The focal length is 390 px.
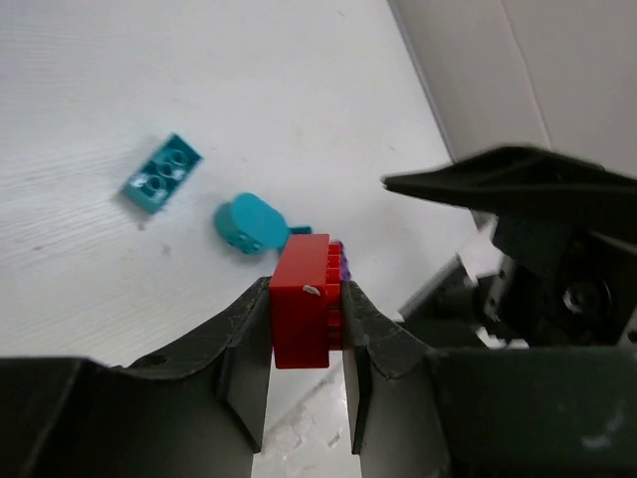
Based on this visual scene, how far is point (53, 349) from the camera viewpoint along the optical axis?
255 mm

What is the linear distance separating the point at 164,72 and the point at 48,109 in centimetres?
10.8

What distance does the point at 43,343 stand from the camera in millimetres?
252

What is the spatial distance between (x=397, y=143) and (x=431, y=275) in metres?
0.21

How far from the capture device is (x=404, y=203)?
0.57 m

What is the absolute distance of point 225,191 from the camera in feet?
1.22

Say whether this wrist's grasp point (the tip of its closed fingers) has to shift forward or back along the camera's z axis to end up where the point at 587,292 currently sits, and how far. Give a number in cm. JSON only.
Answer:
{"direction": "forward", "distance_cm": 4.0}

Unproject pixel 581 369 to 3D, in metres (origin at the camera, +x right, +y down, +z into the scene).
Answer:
(0.022, 0.011, 0.033)

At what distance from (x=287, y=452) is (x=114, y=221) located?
24.9 cm

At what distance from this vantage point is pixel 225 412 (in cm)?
7.2

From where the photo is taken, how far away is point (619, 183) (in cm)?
15.8

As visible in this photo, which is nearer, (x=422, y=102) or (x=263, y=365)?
(x=263, y=365)

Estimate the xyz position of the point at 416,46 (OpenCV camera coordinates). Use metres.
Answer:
(0.187, -0.388, 0.757)

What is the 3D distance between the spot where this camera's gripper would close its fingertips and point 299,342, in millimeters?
28

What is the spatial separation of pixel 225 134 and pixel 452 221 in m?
0.43

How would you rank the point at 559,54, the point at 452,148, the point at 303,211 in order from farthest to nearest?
the point at 452,148 → the point at 559,54 → the point at 303,211

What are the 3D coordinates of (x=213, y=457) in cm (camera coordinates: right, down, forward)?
(-2.0, 3.9, 7.1)

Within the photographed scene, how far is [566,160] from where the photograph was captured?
180 mm

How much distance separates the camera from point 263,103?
42.7cm

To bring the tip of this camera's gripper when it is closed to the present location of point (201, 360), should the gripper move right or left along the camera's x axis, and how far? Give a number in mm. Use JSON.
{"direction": "left", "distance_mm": 17}

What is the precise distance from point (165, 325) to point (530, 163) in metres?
0.28

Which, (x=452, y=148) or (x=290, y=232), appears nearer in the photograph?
(x=290, y=232)

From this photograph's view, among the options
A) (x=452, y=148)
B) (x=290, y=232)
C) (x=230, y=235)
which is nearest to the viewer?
(x=230, y=235)

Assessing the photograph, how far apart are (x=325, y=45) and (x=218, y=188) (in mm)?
291

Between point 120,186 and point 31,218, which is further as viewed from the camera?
point 120,186

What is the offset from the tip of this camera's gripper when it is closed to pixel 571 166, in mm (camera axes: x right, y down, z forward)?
(121, -52, 28)

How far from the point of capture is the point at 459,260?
65.0 centimetres
